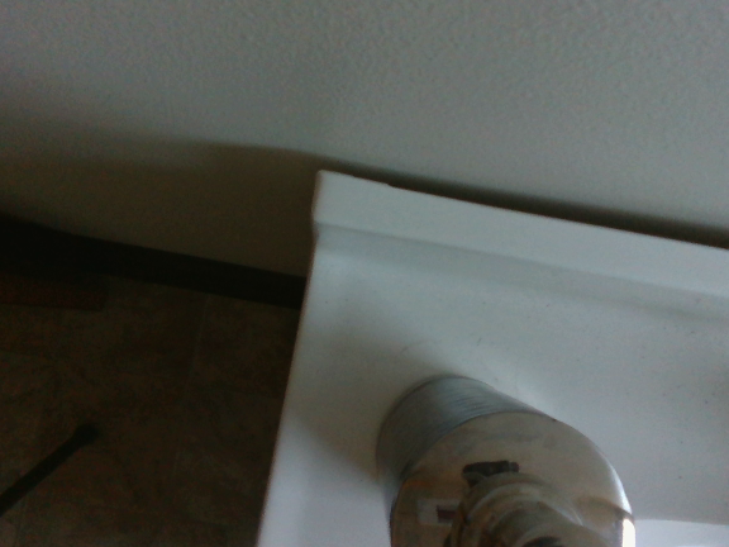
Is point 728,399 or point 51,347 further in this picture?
point 51,347

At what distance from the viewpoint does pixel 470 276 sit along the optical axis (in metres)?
0.291

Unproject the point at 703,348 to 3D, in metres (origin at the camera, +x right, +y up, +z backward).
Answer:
(0.134, -0.030, -0.304)

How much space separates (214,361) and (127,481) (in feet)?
0.693

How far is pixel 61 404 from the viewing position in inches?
44.56

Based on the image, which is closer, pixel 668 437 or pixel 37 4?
pixel 37 4

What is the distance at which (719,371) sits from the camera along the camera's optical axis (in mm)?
306

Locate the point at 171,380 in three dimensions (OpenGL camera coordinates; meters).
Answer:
(-0.281, -0.156, -1.129)

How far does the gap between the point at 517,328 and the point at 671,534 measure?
10.7 cm

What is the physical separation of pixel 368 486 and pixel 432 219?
121 millimetres

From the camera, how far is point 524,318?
300mm

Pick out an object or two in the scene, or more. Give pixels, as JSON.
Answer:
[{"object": "sanitizer", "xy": [506, 493]}]

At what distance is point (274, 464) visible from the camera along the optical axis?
11.96 inches

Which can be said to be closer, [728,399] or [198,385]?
[728,399]

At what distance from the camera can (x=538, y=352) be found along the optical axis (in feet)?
0.992

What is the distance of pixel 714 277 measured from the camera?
242mm

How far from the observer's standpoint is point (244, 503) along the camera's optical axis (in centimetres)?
112.5

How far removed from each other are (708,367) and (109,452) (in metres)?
0.989
